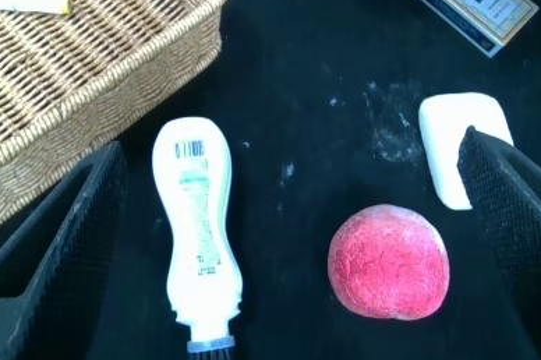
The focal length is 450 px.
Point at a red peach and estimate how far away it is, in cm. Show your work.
Location: (388, 261)
Endpoints: (328, 262), (449, 262)
Apparent size = 449 − 328 = 121 px
Actual size ≈ 6.7 cm
Distance from the camera = focal length × actual size / apparent size = 450 × 6.7 / 121 = 24.9 cm
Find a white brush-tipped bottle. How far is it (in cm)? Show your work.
Location: (198, 230)
Endpoints: (187, 117), (208, 350)
Apparent size = √((208 − 187)² + (350 − 117)²) = 234 px
Actual size ≈ 13.6 cm
Distance from the camera = focal length × actual size / apparent size = 450 × 13.6 / 234 = 26.2 cm
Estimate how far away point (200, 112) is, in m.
0.323
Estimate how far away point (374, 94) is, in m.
0.351
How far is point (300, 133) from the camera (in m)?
0.329
